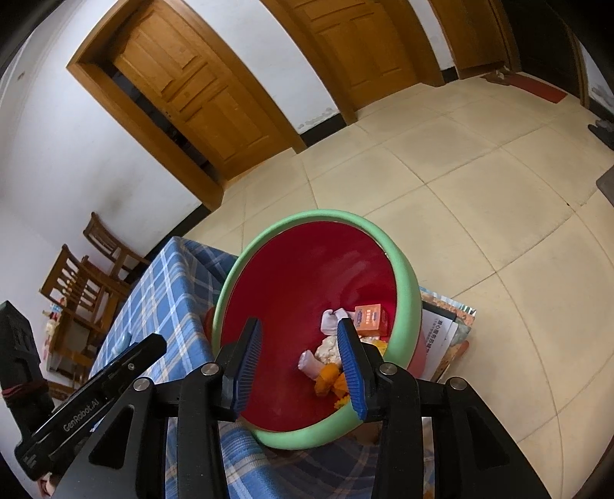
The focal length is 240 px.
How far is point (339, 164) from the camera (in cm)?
130.3
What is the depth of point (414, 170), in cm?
96.4
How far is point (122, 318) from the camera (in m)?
0.439
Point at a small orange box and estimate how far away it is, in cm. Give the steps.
Position in the image: (369, 319)
Endpoints: (371, 304), (371, 336)
Apparent size = 336 - 304 = 32 px
Real size ~ 5.2 cm
Depth = focal length * real size / apparent size = 240 * 5.2 / 32 = 39.0 cm
